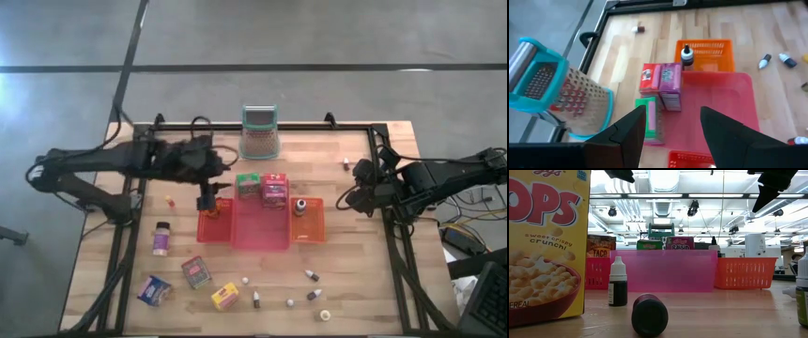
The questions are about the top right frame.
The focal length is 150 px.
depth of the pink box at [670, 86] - 11.7 in
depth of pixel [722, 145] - 3.0 in
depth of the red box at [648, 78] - 12.3 in
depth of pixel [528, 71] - 10.9 in
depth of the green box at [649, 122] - 10.6 in
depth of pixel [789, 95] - 14.7 in
